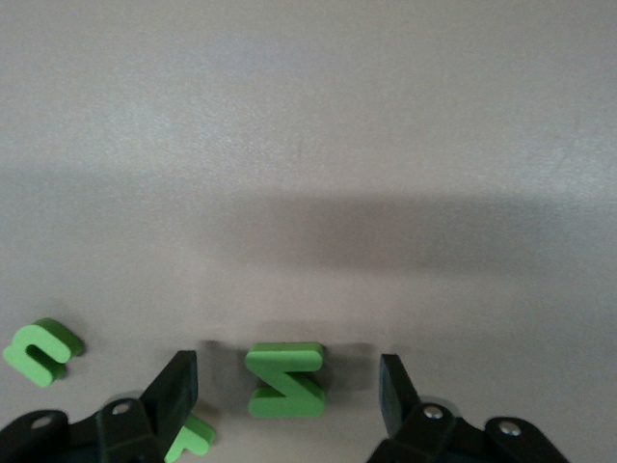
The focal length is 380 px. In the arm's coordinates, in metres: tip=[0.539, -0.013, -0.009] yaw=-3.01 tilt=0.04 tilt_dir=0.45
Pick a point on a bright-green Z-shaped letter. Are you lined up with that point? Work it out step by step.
Bright-green Z-shaped letter: at (281, 364)
Where the gripper would land: (288, 377)
Offset right in the image: about -0.001 m
Offset up in the image: about 0.010 m
Image right, in the arm's axes = (cos(yaw), sin(yaw)) = (cos(-3.01), sin(-3.01)) = (-0.991, -0.131)
Image up, in the arm's axes = (-sin(yaw), cos(yaw)) = (0.131, -0.991)
Move = offset right * image right + offset up * image up = -0.001 * (-0.991, -0.131) + 0.010 * (0.131, -0.991) = (0.002, -0.010) m
New position = tip + move = (0.539, -0.013) + (0.002, -0.010) = (0.541, -0.023) m
Length of the move = sqrt(0.002^2 + (-0.010)^2) = 0.010 m
Lined up (within 0.02 m)? 0.010 < 0.02, so yes
